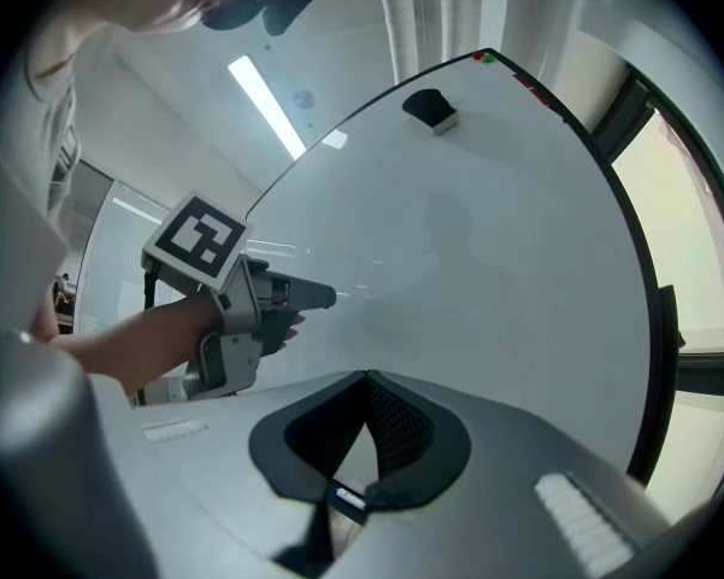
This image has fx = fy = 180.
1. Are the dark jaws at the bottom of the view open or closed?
Closed, with the tips touching
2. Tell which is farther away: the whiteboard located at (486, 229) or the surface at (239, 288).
whiteboard located at (486, 229)
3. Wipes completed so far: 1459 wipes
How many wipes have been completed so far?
So far, 1459 wipes have been completed.
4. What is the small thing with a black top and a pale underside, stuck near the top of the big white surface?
A whiteboard eraser
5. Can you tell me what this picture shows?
A fisheye view past a gripper's dark jaws shows a whiteboard with an eraser on it, and a person at the left whose arm is fitted with a grey device bearing a black-and-white square marker.
